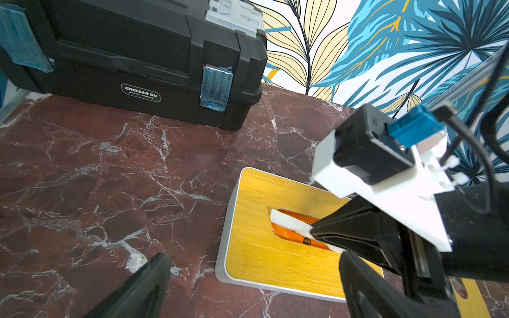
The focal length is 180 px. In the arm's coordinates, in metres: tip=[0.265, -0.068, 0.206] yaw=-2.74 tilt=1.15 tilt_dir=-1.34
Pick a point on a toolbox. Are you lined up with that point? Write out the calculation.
Toolbox: at (124, 55)
Where the gripper would land if lowered vertically: (202, 285)
Error right in the picture ~ -0.171 m
Error up in the picture ~ 0.250 m
Picture right, in the arm's axes = (cos(yaw), sin(yaw)) = (cos(-2.74), sin(-2.74)) = (-0.920, -0.391)
Picture up, in the arm's axes = (-sin(yaw), cos(yaw)) = (0.391, -0.920)
Move = error right * picture right + error up * picture up = -0.171 * (-0.920, -0.391) + 0.250 * (0.391, -0.920) = (0.255, -0.163) m
Target = tip + move = (0.265, -0.068) + (0.255, -0.163) = (0.520, -0.231) m
Length of the move = sqrt(0.255**2 + (-0.163)**2) = 0.303 m
Lined up (within 0.02 m)? 0.303 >= 0.02, so no
